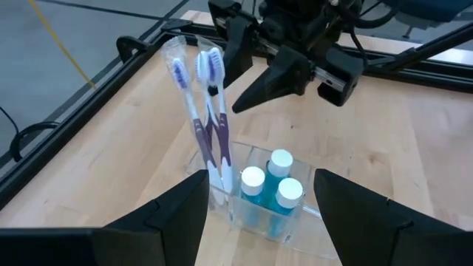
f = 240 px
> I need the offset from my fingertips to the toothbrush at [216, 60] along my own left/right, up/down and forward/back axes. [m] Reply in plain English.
To bring the fingertips to the toothbrush at [216, 60], the gripper must move 0.032m left, 0.045m up and 0.137m forward.
